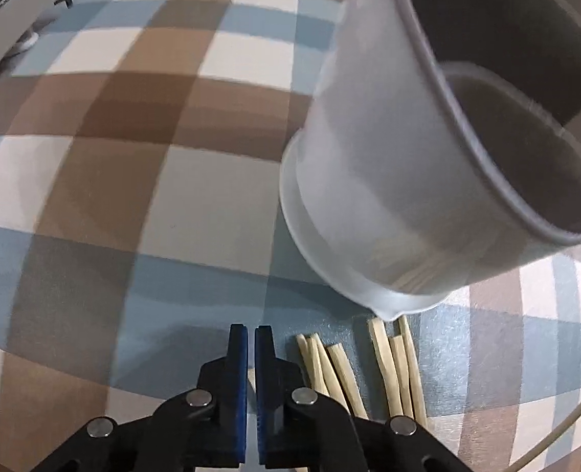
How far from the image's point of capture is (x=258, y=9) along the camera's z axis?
23.0 centimetres

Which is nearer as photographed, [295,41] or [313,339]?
[313,339]

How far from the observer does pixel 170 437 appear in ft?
0.174

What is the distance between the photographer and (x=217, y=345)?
125 mm

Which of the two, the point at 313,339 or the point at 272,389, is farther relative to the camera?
the point at 313,339

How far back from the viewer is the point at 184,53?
0.614ft

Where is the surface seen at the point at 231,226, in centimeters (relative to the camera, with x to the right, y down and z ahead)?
(-2.7, -0.5, 14.6)

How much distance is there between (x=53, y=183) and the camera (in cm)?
13.1

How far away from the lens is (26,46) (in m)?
0.162

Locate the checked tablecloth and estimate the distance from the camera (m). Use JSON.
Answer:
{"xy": [127, 177], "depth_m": 0.142}

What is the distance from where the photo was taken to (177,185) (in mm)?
147

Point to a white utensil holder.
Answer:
[444,126]

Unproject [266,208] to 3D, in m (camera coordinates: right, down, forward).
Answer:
(-0.012, -0.013, 0.154)

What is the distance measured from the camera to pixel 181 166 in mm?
152

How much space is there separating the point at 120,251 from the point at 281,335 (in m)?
0.082

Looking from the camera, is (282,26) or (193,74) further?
(282,26)

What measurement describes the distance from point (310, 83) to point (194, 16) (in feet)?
0.398

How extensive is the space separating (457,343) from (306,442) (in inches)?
5.06

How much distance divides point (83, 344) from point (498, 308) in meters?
0.230
